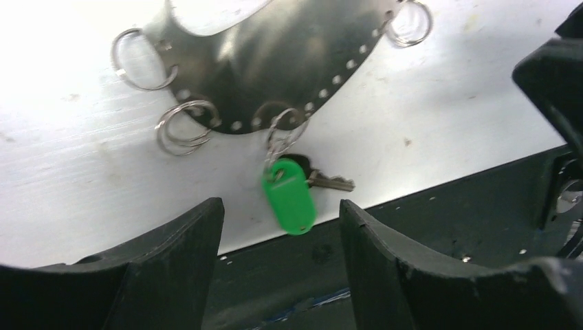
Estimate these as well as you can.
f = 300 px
Q: Estimate the green key located at <286, 188>'s real width, not how big it looks in the image. Write numbers in words.
A: Two centimetres.
Q: I want to know how far the green key located at <286, 188> is from the camera. Write numbers in words.
A: Sixteen centimetres.
